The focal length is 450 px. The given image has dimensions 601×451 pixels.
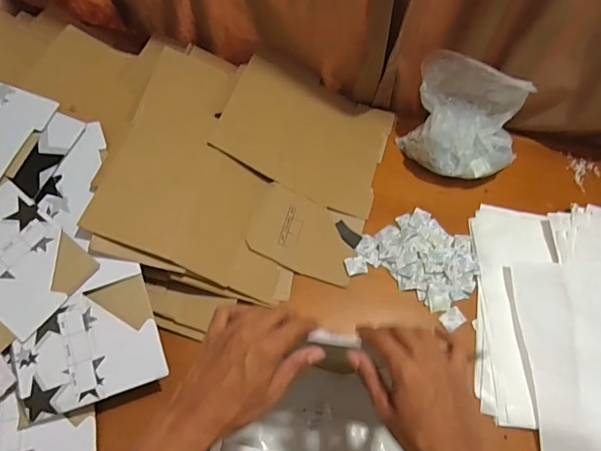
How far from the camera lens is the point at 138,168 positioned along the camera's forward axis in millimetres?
702

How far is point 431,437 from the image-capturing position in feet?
1.199

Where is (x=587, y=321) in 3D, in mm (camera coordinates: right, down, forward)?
(456, 153, 716)

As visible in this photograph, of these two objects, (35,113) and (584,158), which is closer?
(35,113)

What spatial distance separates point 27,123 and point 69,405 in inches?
17.02

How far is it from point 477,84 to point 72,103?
717 mm

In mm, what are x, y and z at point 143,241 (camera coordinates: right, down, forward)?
(-234, 24, 670)

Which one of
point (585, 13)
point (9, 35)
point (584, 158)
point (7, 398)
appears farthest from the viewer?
point (584, 158)

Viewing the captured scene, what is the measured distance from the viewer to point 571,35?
73.7 centimetres

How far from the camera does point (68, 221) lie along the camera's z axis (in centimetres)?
66.5

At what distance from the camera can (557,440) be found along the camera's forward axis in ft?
2.068

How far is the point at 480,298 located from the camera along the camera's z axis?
740mm

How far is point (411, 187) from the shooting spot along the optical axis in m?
0.861

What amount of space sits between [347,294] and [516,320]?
268 mm

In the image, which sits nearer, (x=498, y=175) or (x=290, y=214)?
(x=290, y=214)

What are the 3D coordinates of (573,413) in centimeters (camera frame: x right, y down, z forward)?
(39.3, 27.1, 64.8)

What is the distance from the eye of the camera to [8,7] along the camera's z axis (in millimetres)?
888

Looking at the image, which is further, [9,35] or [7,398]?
[9,35]

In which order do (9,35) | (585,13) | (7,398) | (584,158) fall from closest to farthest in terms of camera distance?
1. (7,398)
2. (585,13)
3. (9,35)
4. (584,158)

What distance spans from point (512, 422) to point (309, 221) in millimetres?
431

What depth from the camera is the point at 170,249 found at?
2.241 ft

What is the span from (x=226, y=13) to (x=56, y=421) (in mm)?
711

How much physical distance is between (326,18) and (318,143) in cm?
21.9
